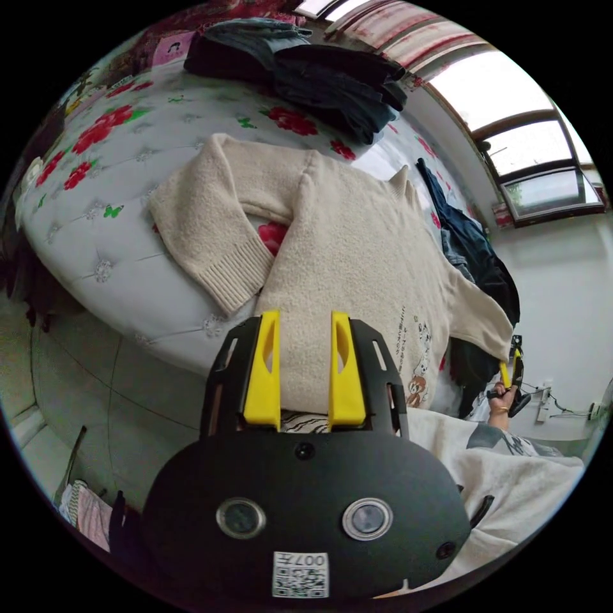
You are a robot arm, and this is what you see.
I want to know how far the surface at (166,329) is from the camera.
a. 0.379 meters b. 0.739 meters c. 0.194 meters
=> c
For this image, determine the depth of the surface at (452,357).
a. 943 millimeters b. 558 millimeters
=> b
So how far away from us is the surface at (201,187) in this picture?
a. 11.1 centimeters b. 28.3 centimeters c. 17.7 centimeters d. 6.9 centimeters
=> c
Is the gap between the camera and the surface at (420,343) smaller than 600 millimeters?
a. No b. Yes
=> b
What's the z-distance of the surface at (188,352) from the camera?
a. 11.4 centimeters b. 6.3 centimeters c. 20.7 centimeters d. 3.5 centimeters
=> c
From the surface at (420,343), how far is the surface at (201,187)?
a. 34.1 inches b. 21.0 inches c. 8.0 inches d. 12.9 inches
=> b
